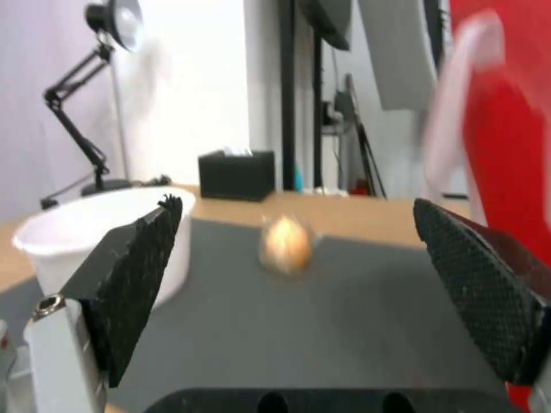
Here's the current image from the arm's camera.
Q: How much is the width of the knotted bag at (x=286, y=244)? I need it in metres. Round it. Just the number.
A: 0.09
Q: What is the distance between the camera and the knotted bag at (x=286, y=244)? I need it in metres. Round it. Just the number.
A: 0.45
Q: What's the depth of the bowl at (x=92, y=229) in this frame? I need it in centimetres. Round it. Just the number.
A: 48
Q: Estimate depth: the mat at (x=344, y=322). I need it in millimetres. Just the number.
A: 366
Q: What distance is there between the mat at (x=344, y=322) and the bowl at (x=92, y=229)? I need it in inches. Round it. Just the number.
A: 17
